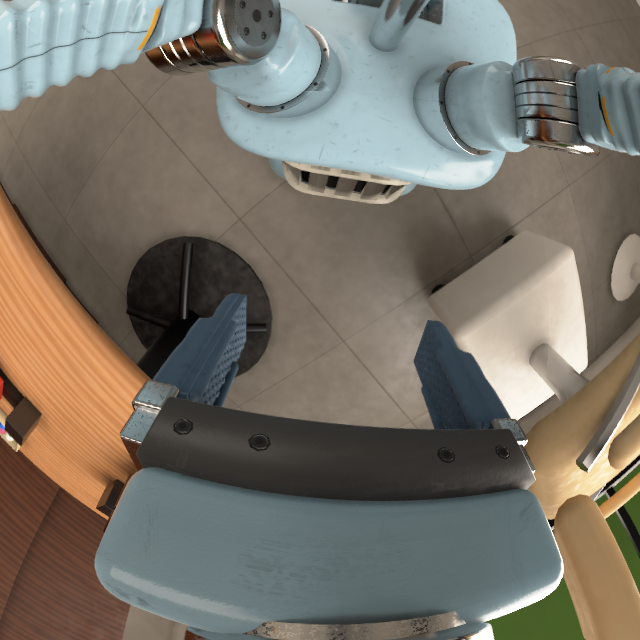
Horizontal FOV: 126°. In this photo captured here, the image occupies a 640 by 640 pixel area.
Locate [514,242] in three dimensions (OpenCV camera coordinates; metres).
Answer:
(0.687, -0.274, 0.845)

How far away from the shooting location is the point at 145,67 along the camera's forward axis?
63.1cm

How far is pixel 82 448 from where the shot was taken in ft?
1.285

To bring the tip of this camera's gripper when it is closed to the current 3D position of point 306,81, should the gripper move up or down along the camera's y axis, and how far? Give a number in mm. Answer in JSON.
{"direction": "up", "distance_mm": 314}

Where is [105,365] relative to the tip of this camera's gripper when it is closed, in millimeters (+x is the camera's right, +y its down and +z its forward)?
(-285, 53, 149)

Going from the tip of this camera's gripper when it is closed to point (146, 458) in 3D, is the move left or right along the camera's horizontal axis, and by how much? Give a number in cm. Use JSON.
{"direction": "left", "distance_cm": 4.4}

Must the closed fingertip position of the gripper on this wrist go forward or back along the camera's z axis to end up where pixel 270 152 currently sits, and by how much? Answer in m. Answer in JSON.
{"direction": "forward", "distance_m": 0.245}

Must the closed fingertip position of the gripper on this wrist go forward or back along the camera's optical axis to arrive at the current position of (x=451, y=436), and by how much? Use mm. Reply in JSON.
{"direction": "back", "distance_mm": 88}

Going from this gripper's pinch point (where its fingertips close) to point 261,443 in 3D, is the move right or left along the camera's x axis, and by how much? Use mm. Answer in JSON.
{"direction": "left", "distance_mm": 21}

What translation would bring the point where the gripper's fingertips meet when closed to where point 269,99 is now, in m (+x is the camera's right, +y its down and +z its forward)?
(-0.074, -0.293, 0.147)

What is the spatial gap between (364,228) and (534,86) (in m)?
0.767

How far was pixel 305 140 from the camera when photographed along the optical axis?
385 millimetres

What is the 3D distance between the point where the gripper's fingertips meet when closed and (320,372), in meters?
1.079

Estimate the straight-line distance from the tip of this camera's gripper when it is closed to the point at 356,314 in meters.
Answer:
0.944

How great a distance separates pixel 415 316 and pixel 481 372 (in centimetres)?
103.0

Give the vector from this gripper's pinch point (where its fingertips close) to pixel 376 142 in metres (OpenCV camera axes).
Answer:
(0.078, -0.277, 0.231)

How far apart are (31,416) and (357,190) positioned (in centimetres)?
92.1

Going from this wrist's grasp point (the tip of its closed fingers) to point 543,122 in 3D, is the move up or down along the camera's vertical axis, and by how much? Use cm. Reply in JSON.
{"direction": "up", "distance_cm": 22.1}

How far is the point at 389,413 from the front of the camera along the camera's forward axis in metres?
1.329

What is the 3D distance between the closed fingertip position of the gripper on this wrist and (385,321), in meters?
0.980
